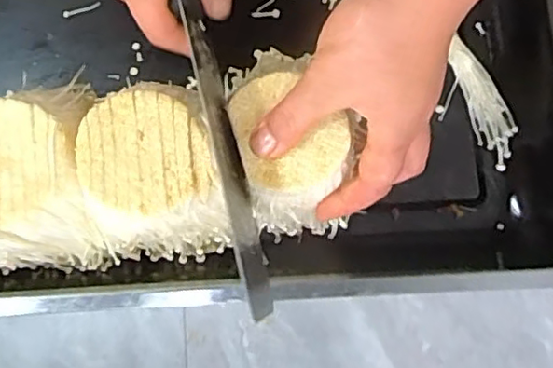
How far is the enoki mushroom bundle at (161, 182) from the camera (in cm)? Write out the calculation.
Edge pixels: (154, 83), (154, 260)
Physical size ~ 11.5 cm
Size in pixels = 260 - 83 = 177 px
Focal length ~ 610 px
Distance = focal length * physical size / size in pixels = 610 * 11.5 / 177 = 39.6 cm
